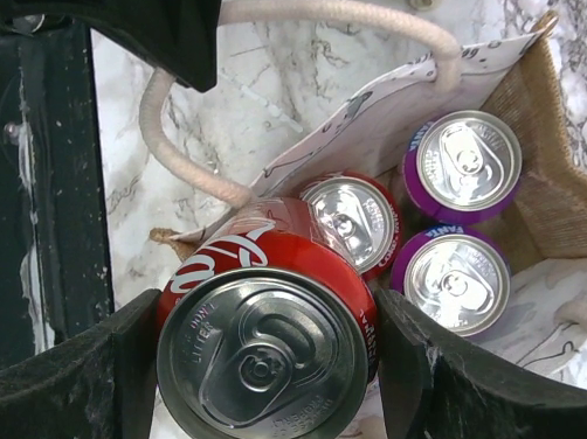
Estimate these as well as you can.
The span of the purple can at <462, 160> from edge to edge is 0.06 m.
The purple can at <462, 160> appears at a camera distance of 0.24 m.
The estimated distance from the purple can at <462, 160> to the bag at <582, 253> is 0.10 m.
